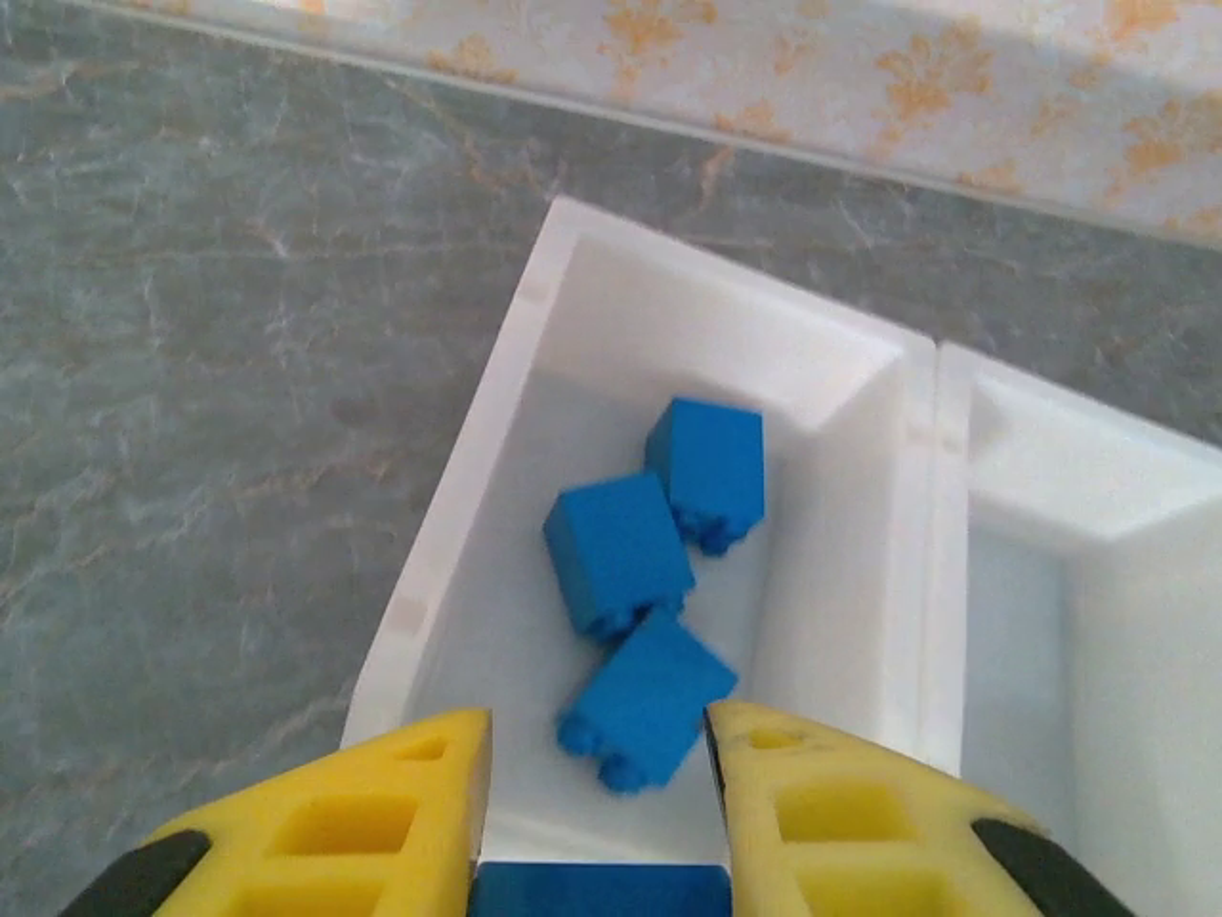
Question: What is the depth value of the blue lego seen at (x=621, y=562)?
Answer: approximately 21.8 centimetres

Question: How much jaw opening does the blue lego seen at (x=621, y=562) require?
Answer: approximately 3.9 centimetres

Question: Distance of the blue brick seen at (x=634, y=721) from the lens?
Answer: approximately 20.1 centimetres

